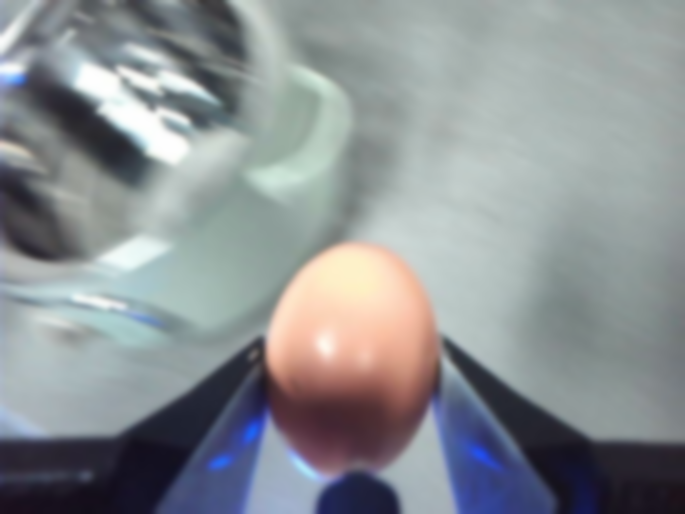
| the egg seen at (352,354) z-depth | 10.1 centimetres |
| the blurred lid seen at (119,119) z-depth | 37.5 centimetres |
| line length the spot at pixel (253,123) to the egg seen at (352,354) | 18.0 centimetres |
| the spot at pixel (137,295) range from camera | 26.7 centimetres |
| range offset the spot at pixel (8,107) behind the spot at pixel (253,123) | 8.6 centimetres |
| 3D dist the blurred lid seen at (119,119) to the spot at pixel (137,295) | 17.8 centimetres |
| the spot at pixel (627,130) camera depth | 33.4 centimetres |
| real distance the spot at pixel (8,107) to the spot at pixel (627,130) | 42.9 centimetres |
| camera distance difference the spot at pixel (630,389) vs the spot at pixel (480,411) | 18.5 centimetres |
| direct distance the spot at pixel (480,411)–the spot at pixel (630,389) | 23.4 centimetres |
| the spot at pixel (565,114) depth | 35.1 centimetres |
